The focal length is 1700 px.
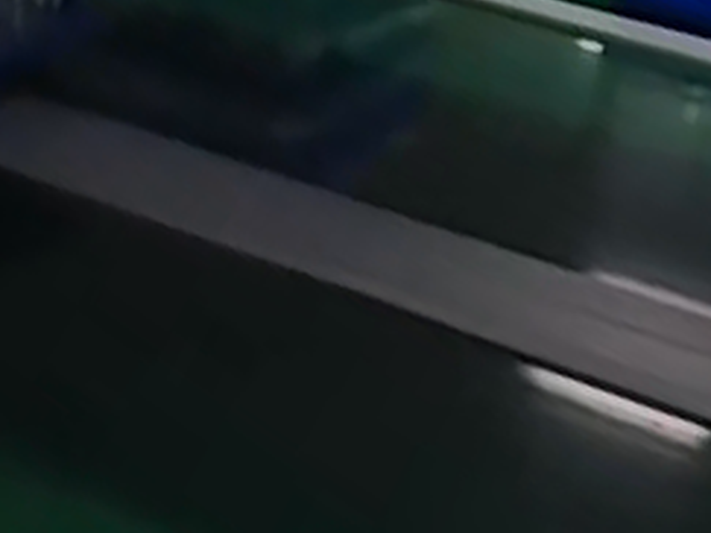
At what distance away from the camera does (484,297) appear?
3.915 ft

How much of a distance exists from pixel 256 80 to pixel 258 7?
0.090 meters

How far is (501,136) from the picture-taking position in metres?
1.806

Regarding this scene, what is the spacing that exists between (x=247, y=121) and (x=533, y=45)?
37.5 cm

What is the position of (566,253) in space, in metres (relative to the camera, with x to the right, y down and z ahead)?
(0.252, -0.016, 2.052)

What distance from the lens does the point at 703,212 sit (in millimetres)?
2229

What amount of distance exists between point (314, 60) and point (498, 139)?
14.65 inches

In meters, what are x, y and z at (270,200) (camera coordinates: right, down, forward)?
(-0.051, -0.040, 1.018)

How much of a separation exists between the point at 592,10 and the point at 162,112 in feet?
1.402

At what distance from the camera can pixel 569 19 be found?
135.4 cm

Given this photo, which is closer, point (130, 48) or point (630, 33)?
point (630, 33)

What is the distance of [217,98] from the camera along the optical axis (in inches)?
60.92

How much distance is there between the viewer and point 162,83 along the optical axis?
153.7 cm

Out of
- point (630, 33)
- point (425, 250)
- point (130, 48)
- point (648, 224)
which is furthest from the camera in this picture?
point (648, 224)

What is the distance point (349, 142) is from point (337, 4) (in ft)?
0.556

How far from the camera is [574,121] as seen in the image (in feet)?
6.247

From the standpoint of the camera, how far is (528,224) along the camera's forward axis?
1.942 metres

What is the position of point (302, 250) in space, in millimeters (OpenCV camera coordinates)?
(-33, -10, 1040)

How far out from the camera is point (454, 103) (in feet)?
5.619

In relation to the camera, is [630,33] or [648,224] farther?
[648,224]

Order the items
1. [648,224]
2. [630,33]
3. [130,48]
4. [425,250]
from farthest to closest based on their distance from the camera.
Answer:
[648,224]
[130,48]
[630,33]
[425,250]

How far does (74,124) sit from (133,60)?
60.5 centimetres

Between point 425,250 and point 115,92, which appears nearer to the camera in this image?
point 425,250
